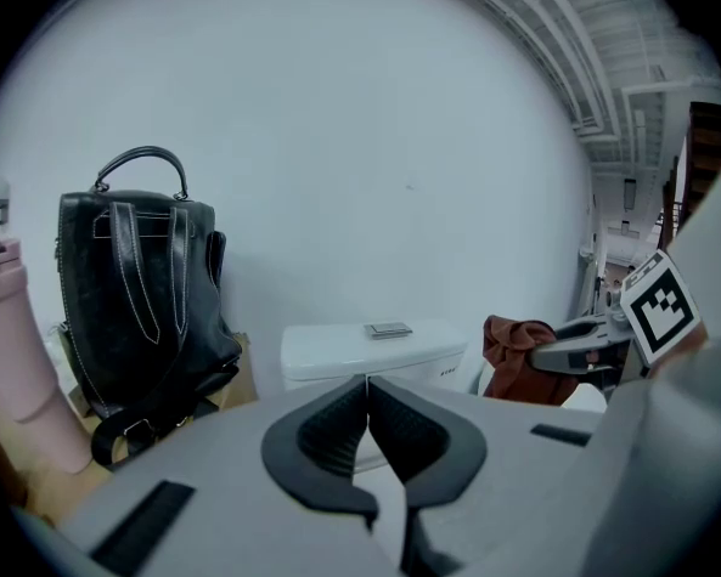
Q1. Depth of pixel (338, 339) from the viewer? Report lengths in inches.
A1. 11.9 in

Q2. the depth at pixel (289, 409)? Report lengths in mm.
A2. 68 mm

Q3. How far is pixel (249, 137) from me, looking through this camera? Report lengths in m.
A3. 0.297 m

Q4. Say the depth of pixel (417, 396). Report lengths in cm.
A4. 7.8 cm

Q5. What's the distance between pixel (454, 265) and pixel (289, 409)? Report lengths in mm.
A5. 590 mm

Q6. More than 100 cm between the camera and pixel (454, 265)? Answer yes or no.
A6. no

